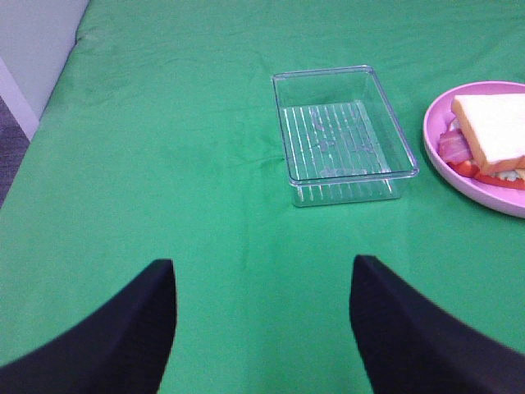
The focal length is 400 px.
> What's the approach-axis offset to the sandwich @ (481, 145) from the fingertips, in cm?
30.5 centimetres.
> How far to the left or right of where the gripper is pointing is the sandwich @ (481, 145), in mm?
Right: 235 millimetres.
